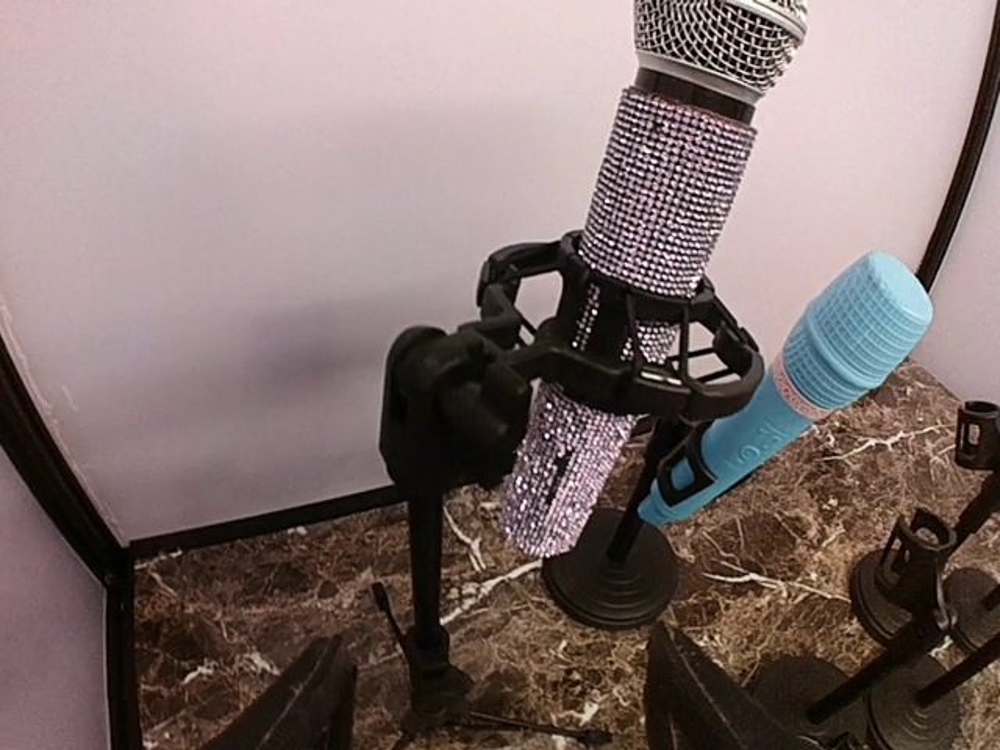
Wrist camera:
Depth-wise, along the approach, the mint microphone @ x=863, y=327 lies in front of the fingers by 0.092 m.
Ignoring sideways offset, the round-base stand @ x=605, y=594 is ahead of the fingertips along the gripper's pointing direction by 0.215 m.
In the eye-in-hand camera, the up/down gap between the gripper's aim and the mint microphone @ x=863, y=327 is 0.038 m up.
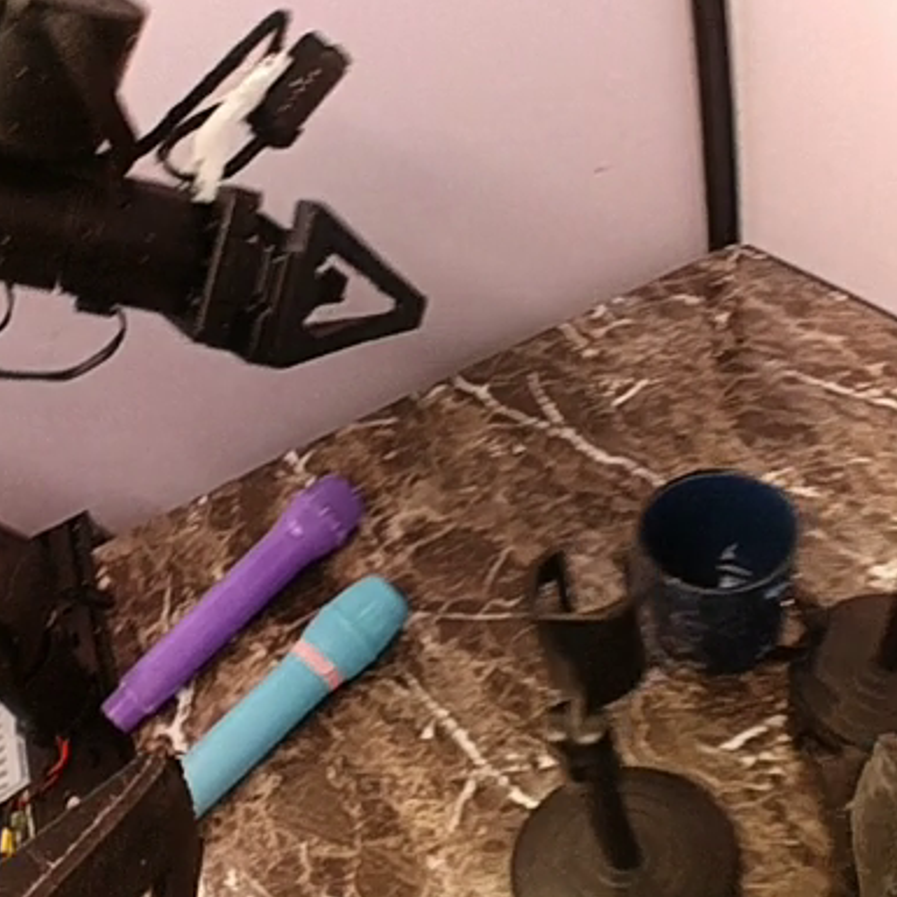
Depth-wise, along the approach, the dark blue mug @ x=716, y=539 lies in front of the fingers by 0.318 m.
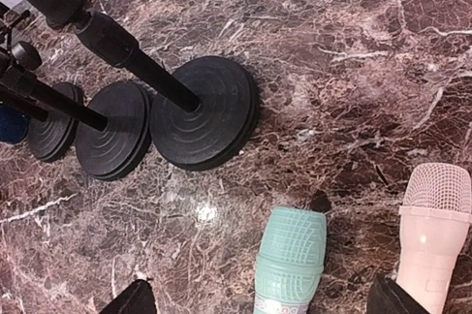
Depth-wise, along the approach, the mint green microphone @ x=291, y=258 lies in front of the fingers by 0.076 m.
